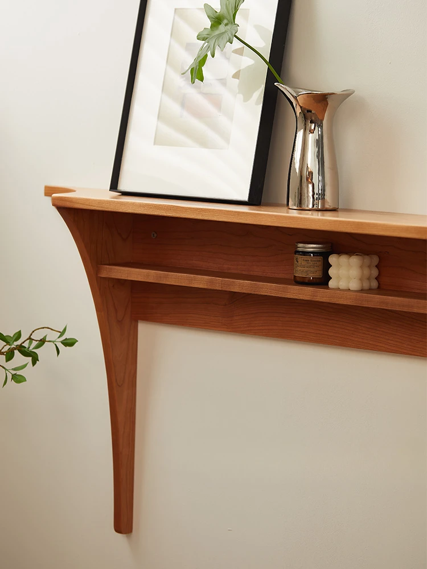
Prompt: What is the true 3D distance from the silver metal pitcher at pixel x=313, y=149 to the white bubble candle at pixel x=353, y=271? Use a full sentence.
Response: The vector from the silver metal pitcher at pixel x=313, y=149 to the white bubble candle at pixel x=353, y=271 has a length of 0.18 meters.

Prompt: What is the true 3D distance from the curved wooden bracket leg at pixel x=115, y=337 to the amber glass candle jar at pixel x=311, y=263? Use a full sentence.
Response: The vector from the curved wooden bracket leg at pixel x=115, y=337 to the amber glass candle jar at pixel x=311, y=263 has a length of 0.38 meters.

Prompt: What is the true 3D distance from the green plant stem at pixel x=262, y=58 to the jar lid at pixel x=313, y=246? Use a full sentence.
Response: The vector from the green plant stem at pixel x=262, y=58 to the jar lid at pixel x=313, y=246 has a length of 0.28 meters.

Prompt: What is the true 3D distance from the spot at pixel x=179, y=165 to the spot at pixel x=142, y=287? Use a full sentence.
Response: The vector from the spot at pixel x=179, y=165 to the spot at pixel x=142, y=287 has a length of 0.24 meters.

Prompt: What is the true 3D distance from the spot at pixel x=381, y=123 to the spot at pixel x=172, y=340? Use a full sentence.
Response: The vector from the spot at pixel x=381, y=123 to the spot at pixel x=172, y=340 has a length of 0.49 meters.

